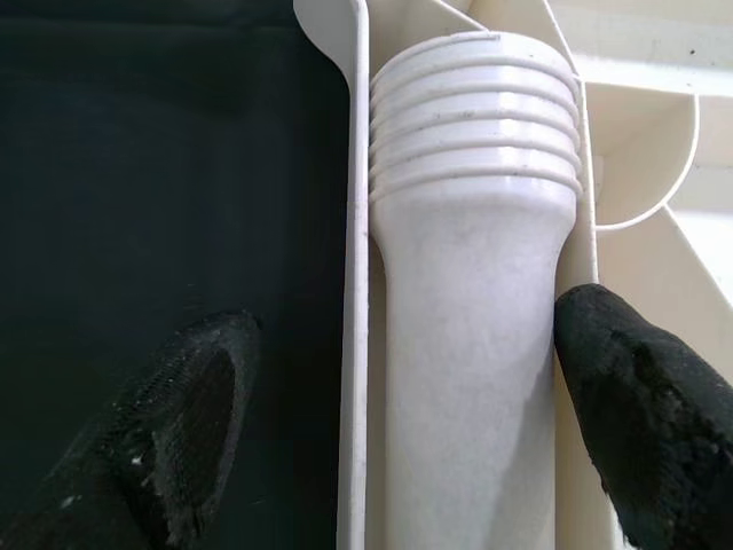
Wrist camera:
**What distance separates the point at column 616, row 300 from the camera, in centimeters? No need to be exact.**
9

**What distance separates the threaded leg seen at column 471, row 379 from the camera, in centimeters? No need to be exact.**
9

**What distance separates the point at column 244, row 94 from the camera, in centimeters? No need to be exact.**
16

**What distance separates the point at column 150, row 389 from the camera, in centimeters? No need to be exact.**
7

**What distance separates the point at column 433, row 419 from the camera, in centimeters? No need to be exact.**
9

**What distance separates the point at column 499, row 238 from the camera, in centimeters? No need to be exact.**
9

